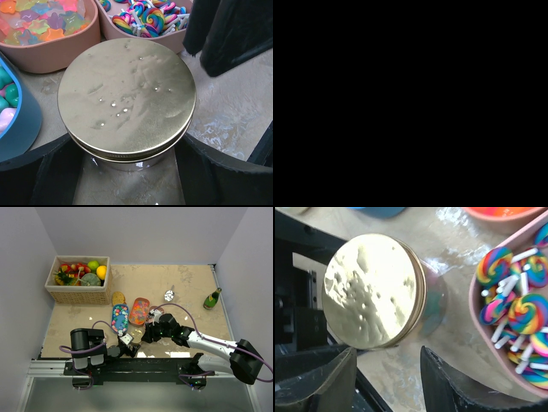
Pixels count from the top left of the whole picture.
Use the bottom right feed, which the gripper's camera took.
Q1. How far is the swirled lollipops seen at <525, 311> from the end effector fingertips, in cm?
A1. 8.6 centimetres

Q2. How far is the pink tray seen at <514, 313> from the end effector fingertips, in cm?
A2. 8.3 centimetres

